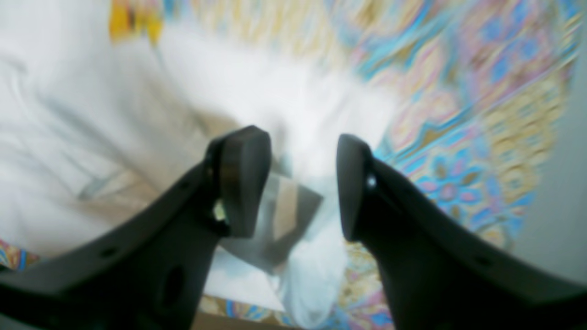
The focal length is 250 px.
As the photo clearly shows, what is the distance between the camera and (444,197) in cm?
23.0

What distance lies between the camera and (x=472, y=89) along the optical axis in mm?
217

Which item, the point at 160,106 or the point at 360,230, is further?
the point at 160,106

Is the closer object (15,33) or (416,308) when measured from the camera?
(416,308)

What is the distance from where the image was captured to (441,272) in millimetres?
57

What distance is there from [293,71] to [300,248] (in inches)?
5.77

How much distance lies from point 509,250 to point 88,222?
1.255ft

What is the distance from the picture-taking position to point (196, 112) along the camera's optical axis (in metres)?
0.19

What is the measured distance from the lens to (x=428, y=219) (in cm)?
6.6

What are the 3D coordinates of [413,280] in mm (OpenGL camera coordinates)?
(33, -31, -68)

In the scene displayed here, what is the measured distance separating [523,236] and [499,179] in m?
0.07

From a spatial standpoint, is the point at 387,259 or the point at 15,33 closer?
the point at 387,259

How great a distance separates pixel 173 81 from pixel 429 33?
8.04 inches

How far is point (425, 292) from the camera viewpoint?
0.208ft

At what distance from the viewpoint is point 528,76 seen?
0.730ft

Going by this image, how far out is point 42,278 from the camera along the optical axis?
46mm

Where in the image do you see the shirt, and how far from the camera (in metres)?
(69, 115), 0.179 metres

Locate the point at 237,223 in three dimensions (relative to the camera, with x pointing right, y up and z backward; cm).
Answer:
(-2.0, -2.1, -9.2)
